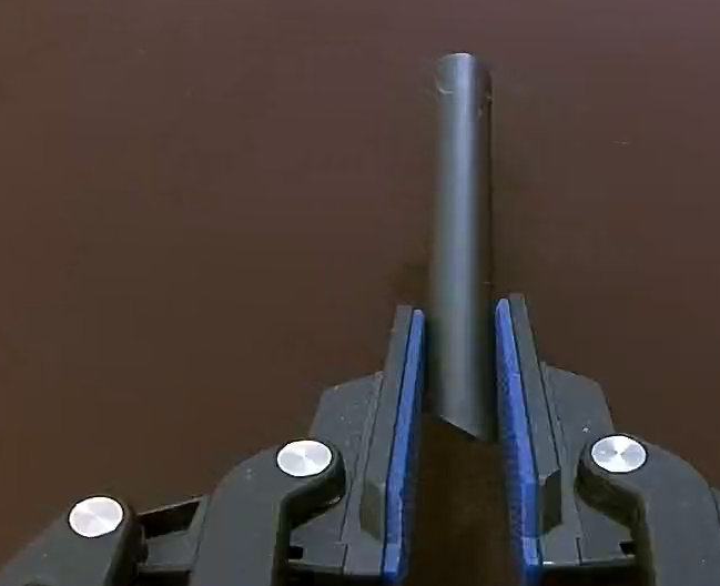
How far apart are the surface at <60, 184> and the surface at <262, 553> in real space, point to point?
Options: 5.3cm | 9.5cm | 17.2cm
17.2cm
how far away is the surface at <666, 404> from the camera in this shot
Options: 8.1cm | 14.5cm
14.5cm
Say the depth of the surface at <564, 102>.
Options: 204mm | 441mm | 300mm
204mm
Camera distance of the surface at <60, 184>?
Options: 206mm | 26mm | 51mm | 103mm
206mm
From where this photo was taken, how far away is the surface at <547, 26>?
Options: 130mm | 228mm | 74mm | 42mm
228mm
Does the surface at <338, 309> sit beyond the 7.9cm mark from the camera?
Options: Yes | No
Yes
